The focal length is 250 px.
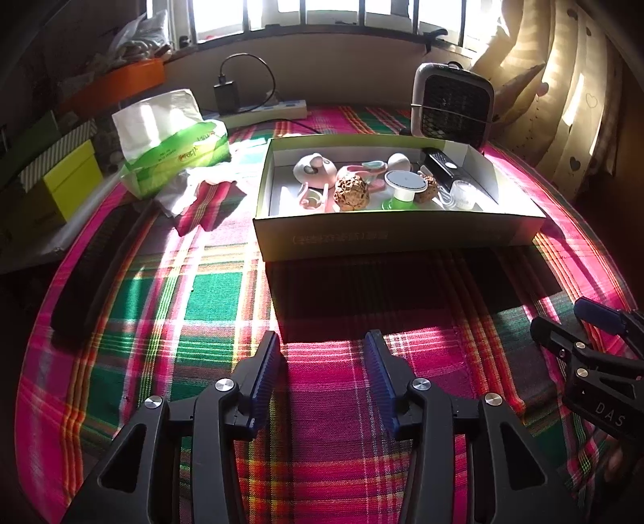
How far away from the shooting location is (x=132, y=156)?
0.666 feet

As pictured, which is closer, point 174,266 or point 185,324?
point 185,324

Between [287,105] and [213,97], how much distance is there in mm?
259

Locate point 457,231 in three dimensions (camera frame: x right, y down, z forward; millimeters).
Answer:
(95, -30, 154)

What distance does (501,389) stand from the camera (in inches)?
4.06

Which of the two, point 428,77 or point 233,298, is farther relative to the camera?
point 428,77

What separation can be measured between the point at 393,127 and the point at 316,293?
14.69 inches

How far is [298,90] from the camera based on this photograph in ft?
1.592

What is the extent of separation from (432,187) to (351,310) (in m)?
0.131

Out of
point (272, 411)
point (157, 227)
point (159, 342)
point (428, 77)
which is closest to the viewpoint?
point (272, 411)

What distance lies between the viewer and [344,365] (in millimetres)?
120

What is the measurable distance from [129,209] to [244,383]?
0.265 m

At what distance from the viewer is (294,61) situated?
0.426 m

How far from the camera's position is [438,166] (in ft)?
0.734

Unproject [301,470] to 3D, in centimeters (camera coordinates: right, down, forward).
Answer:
(-0.9, 8.8, 8.6)

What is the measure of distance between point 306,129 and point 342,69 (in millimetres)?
295

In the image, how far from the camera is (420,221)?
144 millimetres

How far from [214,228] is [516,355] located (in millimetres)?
242

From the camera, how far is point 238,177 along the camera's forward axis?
0.244 metres

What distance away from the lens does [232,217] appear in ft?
0.652

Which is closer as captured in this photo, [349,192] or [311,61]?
[349,192]

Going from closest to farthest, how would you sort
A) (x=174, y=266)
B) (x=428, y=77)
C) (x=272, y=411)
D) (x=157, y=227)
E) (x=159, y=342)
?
(x=272, y=411), (x=159, y=342), (x=174, y=266), (x=157, y=227), (x=428, y=77)

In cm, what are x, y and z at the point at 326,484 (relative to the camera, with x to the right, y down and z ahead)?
(0.2, 9.3, 8.2)
